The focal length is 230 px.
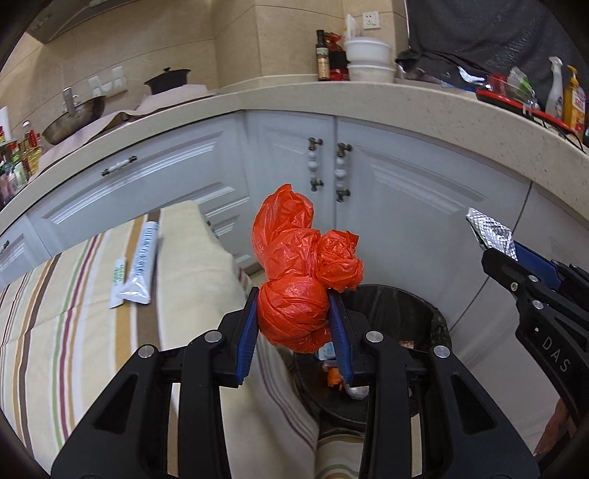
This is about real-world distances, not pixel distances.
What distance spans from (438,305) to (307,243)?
14.48 inches

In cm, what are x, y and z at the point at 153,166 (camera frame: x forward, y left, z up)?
(54.9, 41.7, 21.1)

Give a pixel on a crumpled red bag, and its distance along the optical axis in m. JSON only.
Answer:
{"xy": [294, 283], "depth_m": 0.101}

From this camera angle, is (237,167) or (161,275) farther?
(237,167)

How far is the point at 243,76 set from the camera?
2.444 feet

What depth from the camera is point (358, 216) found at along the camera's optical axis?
0.441m

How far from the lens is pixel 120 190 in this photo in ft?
1.674

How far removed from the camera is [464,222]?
0.834 feet

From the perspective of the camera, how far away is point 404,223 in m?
0.351

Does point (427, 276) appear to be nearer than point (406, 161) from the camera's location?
No

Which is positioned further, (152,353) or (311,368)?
(311,368)

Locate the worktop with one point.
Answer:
(74, 294)

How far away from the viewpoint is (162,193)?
604 millimetres

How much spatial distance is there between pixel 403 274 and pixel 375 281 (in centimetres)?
8.9

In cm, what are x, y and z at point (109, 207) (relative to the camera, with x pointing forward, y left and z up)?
(50.7, 55.4, 9.0)

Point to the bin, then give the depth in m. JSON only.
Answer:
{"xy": [398, 306], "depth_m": 0.399}

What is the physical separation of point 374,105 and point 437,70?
565 millimetres

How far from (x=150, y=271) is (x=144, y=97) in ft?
3.106

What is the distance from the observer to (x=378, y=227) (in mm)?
407

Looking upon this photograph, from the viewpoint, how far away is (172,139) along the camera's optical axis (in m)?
0.542
